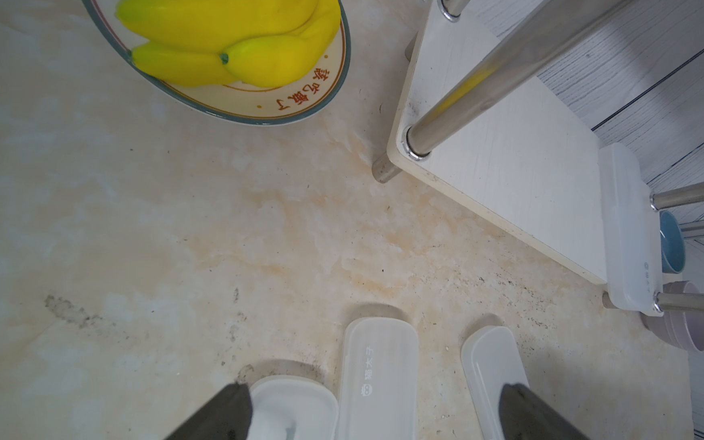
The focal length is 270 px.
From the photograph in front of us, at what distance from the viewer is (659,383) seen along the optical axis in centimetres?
45.4

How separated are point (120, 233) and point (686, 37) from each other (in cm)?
66.0

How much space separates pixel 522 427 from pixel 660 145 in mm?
699

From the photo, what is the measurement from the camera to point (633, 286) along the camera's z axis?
0.34 metres

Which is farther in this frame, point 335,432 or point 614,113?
point 614,113

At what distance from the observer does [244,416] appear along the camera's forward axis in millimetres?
89

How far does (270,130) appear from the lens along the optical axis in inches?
9.87

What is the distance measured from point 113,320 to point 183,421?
0.08 meters

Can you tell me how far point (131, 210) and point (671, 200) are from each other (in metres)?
0.69

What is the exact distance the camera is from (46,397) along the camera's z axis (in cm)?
16.3

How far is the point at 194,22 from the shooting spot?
0.17 m

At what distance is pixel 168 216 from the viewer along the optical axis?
206mm

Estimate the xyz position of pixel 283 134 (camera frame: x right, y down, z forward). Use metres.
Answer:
(-0.061, -0.071, 0.255)

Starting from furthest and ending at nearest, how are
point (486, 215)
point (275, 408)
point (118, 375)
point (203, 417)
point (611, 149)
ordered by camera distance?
point (611, 149) > point (486, 215) > point (275, 408) > point (118, 375) > point (203, 417)

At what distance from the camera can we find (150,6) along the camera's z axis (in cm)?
16.3

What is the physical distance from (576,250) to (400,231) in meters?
0.21

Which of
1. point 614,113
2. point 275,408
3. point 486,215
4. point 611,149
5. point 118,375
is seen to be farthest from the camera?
point 614,113

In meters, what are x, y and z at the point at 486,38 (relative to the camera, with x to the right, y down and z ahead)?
(0.149, -0.186, 0.302)

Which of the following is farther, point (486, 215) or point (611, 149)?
point (611, 149)

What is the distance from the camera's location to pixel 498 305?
0.32 meters

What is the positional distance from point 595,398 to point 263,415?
477mm

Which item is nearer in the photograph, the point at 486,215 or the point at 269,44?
the point at 269,44

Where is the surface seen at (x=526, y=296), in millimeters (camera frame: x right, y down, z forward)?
(235, 96, 346)
